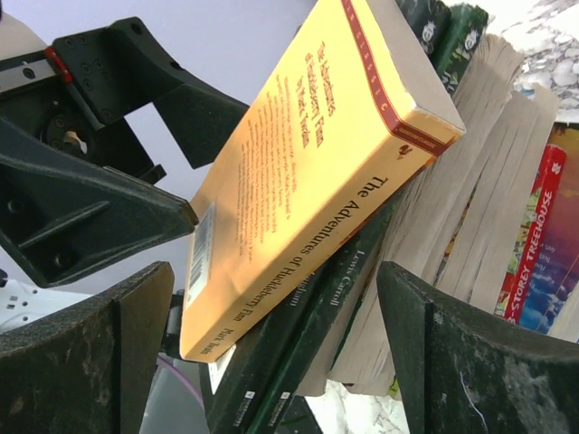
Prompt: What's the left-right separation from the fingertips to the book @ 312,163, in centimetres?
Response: 1.4 centimetres to the right

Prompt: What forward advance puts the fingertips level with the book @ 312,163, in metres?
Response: 0.018 metres

